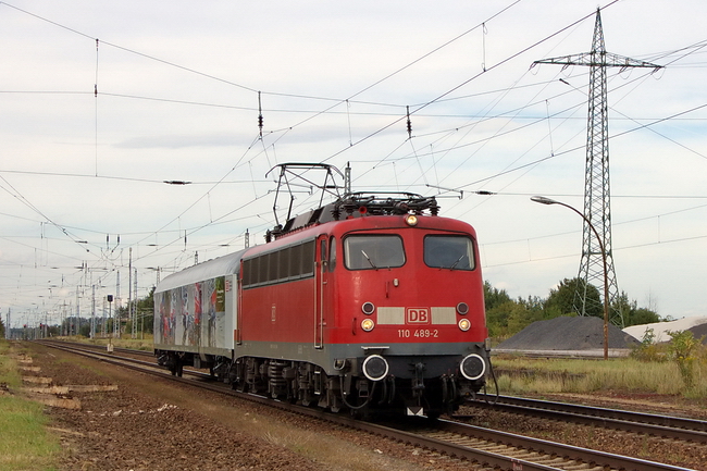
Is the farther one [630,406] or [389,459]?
[630,406]

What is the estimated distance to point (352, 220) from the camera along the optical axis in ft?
55.2

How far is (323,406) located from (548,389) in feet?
35.9

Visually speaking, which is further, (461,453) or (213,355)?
(213,355)

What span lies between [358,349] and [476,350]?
2.25 metres

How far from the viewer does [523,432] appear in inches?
633

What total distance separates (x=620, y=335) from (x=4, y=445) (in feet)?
145

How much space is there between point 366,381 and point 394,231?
271 cm

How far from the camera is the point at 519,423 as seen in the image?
17500 mm

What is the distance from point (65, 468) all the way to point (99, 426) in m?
6.49

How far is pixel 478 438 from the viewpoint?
15.3 m

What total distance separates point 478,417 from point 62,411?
9.32 metres

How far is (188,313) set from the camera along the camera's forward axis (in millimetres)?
31946

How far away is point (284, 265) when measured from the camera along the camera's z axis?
19748 millimetres

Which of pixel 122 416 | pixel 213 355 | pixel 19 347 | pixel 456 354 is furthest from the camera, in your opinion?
pixel 19 347

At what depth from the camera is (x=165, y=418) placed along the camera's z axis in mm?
19657

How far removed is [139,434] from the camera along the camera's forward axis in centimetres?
1682

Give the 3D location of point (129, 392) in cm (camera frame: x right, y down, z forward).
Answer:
(-647, 454, 2736)

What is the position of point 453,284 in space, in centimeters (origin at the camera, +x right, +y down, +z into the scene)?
(180, 89, 1696)

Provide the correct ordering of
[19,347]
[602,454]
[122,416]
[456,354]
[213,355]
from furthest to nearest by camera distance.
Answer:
[19,347] → [213,355] → [122,416] → [456,354] → [602,454]

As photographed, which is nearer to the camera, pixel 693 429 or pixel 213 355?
pixel 693 429

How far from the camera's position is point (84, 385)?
101 feet

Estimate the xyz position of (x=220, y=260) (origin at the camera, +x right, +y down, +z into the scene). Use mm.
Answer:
(-3964, 753, 28168)
